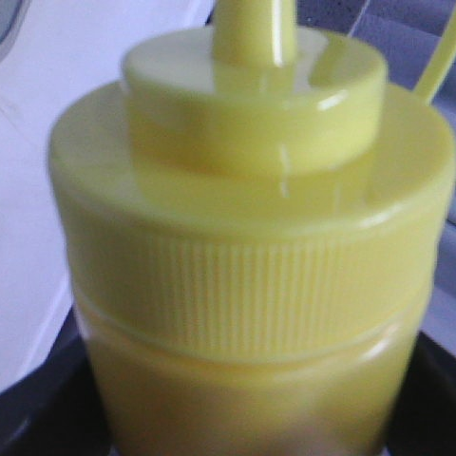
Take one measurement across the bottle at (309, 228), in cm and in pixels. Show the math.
Physical size: about 5.4 cm
Opposite edges: (65, 228), (441, 228)
Size in pixels = 441 - 65 = 376 px
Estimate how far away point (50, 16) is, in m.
0.22
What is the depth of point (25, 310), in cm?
31.4
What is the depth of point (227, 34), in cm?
6.5
